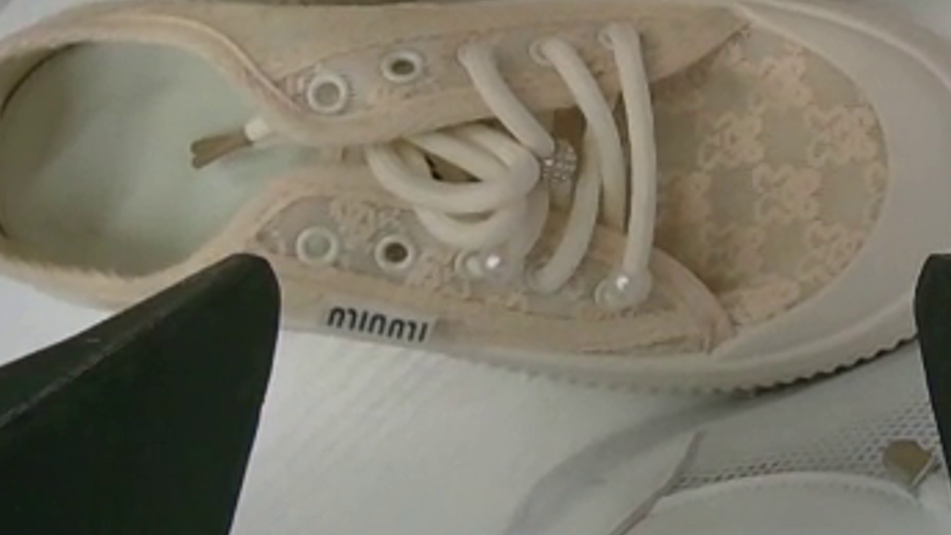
<question>Which border of the frame, right or left, lies nearest the beige sneaker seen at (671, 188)?</question>
<answer>right</answer>
<question>Which side of centre would the beige sneaker appear on in a copy of this photo wrongly mirrored left-to-right once, left or right?</question>
<answer>left</answer>
